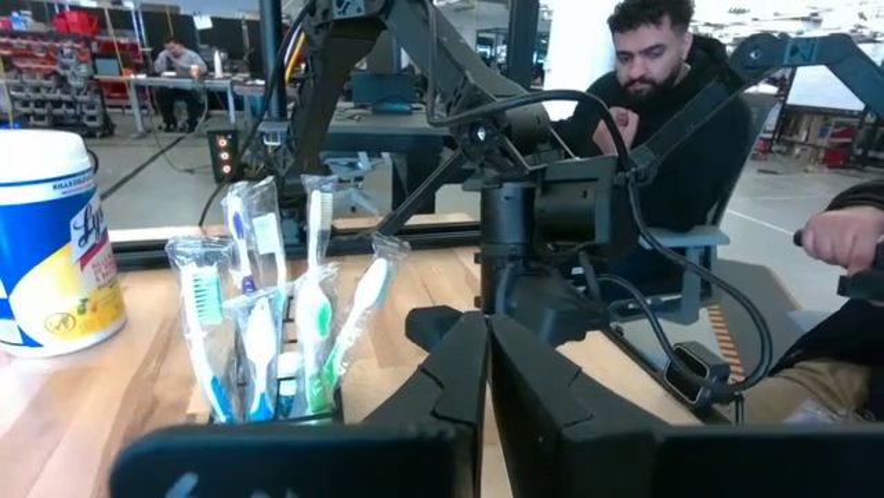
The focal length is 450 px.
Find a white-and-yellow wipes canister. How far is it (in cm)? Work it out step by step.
Position in the image: (62, 310)
Edge pixels: (62, 132), (62, 353)
Span in the image = 353 - 132 = 221 px
Real span ≈ 21.9 cm
Distance from the camera = focal length * real span / span in the image = 450 * 21.9 / 221 = 44.6 cm
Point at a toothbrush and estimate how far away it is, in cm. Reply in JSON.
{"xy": [200, 282], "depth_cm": 23.0}
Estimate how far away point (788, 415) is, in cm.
47.8
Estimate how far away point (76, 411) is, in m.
0.385
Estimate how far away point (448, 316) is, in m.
0.384
